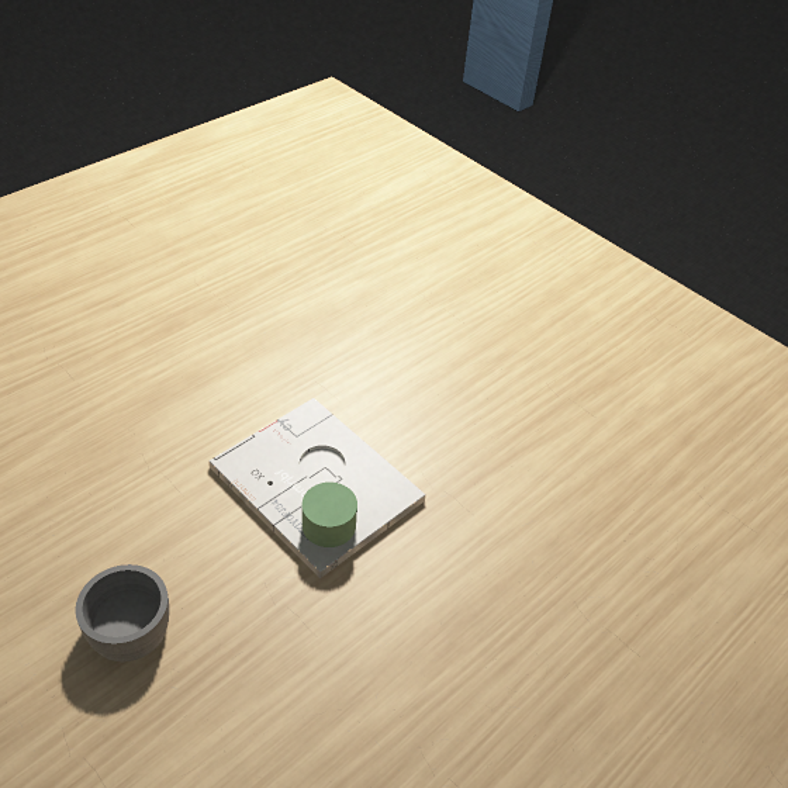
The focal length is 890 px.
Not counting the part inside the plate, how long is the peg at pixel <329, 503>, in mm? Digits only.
26
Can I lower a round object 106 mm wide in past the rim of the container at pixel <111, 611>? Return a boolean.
False
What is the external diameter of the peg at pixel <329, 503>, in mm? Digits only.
40
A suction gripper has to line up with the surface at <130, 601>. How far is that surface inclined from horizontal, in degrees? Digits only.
2
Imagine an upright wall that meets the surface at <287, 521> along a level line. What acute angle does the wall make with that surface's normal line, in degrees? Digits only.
0
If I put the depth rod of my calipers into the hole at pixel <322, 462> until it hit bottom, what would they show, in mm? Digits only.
4
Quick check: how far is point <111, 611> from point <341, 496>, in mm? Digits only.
177
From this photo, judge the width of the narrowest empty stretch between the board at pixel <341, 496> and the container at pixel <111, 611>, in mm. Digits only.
94
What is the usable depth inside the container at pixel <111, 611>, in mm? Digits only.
26
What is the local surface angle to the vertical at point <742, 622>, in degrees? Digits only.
90
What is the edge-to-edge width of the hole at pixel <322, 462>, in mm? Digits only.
37
